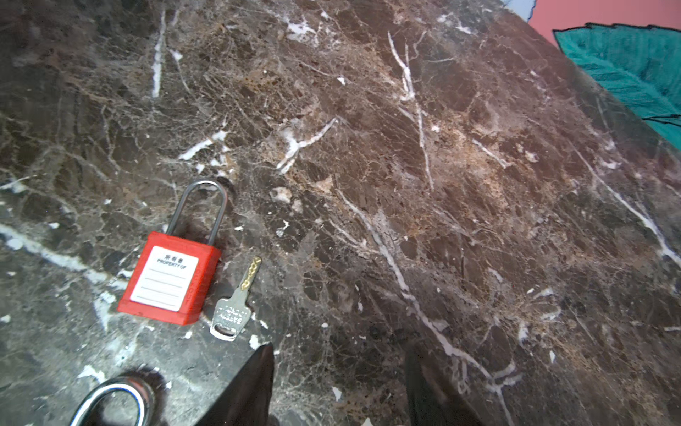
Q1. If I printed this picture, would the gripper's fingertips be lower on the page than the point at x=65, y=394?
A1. No.

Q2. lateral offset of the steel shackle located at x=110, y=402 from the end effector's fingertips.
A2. It comes to 13.1 cm left.

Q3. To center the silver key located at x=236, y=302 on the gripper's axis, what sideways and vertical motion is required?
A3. You'd move 6.8 cm left and 3.4 cm down.

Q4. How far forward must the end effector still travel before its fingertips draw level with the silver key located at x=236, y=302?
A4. Roughly 6.2 cm ahead of the tips.

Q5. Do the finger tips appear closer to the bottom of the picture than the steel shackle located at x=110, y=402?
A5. No.

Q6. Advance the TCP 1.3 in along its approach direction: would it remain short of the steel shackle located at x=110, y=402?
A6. no

